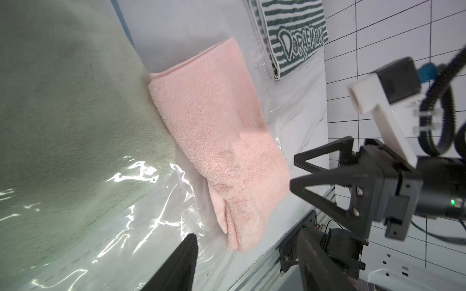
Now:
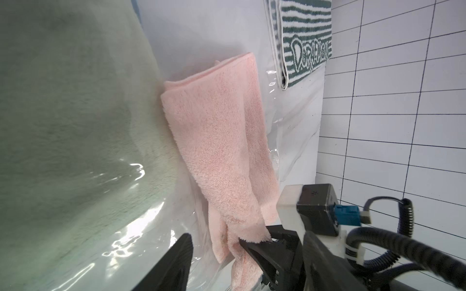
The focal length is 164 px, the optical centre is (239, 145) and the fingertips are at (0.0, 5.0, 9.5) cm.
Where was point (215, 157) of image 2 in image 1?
[200, 134]
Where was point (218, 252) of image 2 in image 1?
[223, 223]
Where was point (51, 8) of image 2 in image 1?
[63, 41]
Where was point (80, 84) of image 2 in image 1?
[87, 90]
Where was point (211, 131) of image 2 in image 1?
[195, 113]
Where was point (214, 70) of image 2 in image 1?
[195, 59]
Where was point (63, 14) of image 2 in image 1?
[71, 43]
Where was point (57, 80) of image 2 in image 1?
[70, 89]
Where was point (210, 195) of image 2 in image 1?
[200, 167]
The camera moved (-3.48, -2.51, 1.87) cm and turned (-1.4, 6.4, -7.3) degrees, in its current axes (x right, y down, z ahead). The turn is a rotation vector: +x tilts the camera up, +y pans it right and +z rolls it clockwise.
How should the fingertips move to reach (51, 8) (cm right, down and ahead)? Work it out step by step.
In image 1: (63, 41)
Lens distortion: small, but non-square pixels can throw off triangulation
Estimated depth ≈ 8.9 cm
Right of the camera ≈ -10.2 cm
Down from the camera ≈ -7.0 cm
Offset = (right, down, depth) - fingertips = (-10.2, -7.0, 8.9) - (0.0, 5.0, 9.5) = (-10.2, -12.0, -0.6) cm
Between the fingers? no
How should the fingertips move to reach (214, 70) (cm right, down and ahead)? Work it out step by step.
In image 1: (195, 59)
Lens distortion: small
Without the rotation = (195, 59) rotated by (1.4, -6.4, 7.3) degrees = (186, 44)
Disparity in x = 186 - 214 = -28 px
Pixels from centre = 186 - 239 = -53 px
Depth = (focal length × move right - pixels from centre × move ahead) / disparity = (164 × (-3.48) - (-53) × 1.87) / (-28) = (-570.72 - (-99.11)) / (-28) = -471.61 / (-28) = 16.8 cm
Right of the camera ≈ -2.6 cm
Down from the camera ≈ -7.3 cm
Offset = (right, down, depth) - fingertips = (-2.6, -7.3, 16.8) - (0.0, 5.0, 9.5) = (-2.6, -12.3, 7.3) cm
Between the fingers? no
